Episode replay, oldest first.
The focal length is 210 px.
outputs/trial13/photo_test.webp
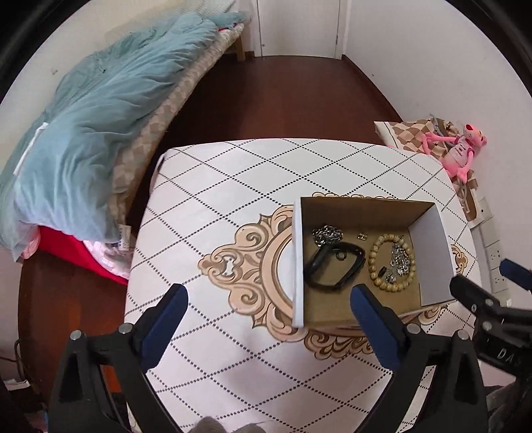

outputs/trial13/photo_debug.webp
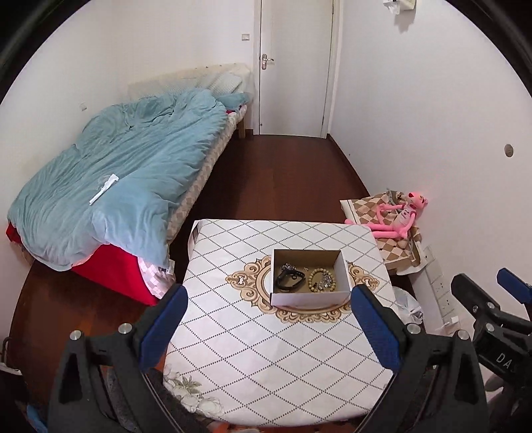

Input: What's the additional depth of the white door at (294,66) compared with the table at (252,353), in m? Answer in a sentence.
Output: Along the optical axis, the white door at (294,66) lies beyond the table at (252,353) by 1.395 metres.
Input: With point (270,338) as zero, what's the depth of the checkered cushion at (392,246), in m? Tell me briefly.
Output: Depth-wise, the checkered cushion at (392,246) exceeds point (270,338) by 0.472 metres.
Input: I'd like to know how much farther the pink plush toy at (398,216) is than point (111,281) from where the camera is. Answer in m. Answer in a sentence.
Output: How much farther the pink plush toy at (398,216) is than point (111,281) from the camera: 0.271 metres.
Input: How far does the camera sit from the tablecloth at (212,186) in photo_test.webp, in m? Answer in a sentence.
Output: From where the picture was taken, the tablecloth at (212,186) in photo_test.webp is about 0.293 metres away.
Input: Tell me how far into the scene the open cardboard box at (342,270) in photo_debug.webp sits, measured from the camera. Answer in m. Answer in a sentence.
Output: Measured from the camera, the open cardboard box at (342,270) in photo_debug.webp is 0.471 metres away.
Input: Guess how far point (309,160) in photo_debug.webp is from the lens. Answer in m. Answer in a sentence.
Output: Point (309,160) in photo_debug.webp has a depth from the camera of 1.959 metres.
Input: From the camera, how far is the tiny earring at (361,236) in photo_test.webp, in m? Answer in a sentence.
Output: The range from the camera to the tiny earring at (361,236) in photo_test.webp is 0.244 metres.
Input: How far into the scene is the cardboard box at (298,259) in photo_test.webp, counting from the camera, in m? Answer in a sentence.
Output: The camera sees the cardboard box at (298,259) in photo_test.webp at a depth of 0.167 metres.
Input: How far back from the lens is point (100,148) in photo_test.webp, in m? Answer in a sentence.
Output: The range from the camera to point (100,148) in photo_test.webp is 0.250 metres.
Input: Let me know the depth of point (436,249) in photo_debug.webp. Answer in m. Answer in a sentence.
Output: The distance from the camera to point (436,249) in photo_debug.webp is 0.707 metres.
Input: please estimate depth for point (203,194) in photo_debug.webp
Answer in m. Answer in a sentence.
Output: The picture puts point (203,194) in photo_debug.webp at a depth of 1.493 metres.
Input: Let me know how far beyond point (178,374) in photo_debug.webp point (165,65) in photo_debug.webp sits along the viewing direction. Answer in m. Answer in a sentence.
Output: Point (165,65) in photo_debug.webp sits deeper in the scene than point (178,374) in photo_debug.webp, by 1.320 metres.
